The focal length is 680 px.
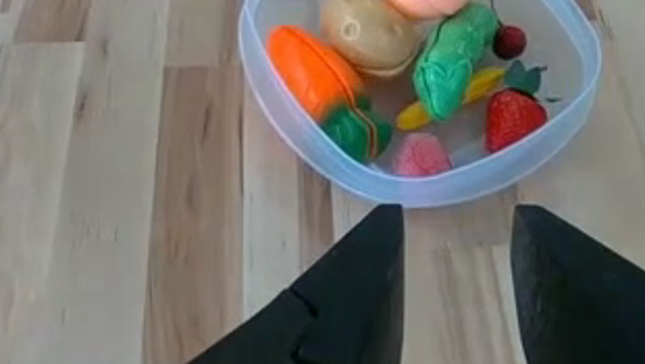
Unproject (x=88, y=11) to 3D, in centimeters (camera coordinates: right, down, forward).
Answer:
(-13.5, -10.0, 40.4)

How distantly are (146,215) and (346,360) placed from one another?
11.71 inches

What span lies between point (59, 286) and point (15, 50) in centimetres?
14.3

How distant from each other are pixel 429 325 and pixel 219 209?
118 mm

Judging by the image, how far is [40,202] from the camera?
34.9 centimetres

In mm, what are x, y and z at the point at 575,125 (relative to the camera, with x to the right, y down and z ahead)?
(137, -30, 352)

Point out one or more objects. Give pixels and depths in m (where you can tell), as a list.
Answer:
- orange carrot [308, 71]: 0.334 m
- clear round tub [415, 55]

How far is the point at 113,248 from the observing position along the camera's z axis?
0.339 metres

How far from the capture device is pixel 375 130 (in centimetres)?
34.0

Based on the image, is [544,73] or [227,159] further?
[544,73]

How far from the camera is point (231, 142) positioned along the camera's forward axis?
36.6 cm

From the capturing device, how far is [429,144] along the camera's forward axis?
0.342 m

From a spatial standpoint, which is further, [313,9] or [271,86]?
[313,9]

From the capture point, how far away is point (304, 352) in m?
0.064

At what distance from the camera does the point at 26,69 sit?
385 millimetres

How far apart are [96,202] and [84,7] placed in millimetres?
129

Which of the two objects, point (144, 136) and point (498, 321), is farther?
point (144, 136)

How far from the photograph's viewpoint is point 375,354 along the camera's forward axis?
0.074 metres
